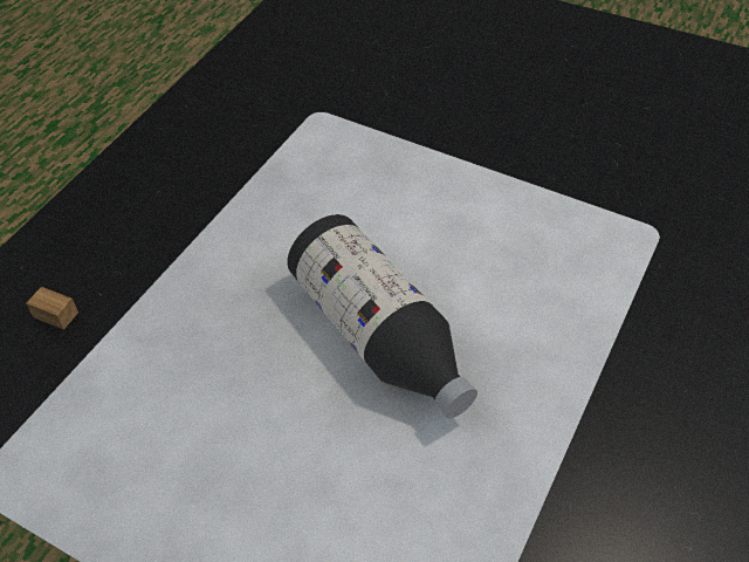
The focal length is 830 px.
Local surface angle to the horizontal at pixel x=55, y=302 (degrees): 1 deg
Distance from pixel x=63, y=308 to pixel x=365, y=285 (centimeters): 25.7 centimeters
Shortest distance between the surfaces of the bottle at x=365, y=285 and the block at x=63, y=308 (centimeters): 18.2 centimeters
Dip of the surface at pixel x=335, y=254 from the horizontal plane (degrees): 17 deg
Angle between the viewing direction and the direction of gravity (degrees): 40 deg
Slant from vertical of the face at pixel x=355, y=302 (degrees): 50 deg
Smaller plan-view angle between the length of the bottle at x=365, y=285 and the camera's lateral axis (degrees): 55 deg
